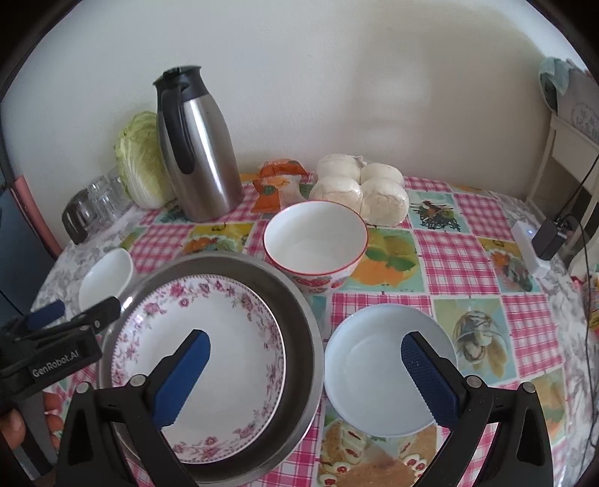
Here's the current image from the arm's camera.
[INFO] the pink-flowered plate at [232, 337] z-depth: 21.0 cm
[INFO] far object the red-rimmed bowl at [315, 240] vs the steel basin at [300, 330]: the red-rimmed bowl
[INFO] line length the red-rimmed bowl at [315, 240] to the pink-flowered plate at [232, 337]: 16.5 cm
[INFO] distance from the steel basin at [300, 330] to point [114, 244]: 45.9 cm
[INFO] depth at the pale blue bowl at [374, 367]: 18.4 cm
[INFO] depth of point [392, 126]: 40.0 cm
[INFO] depth of point [226, 366]: 19.1 cm
[INFO] depth diff point [182, 185] - point [322, 374]: 18.2 cm
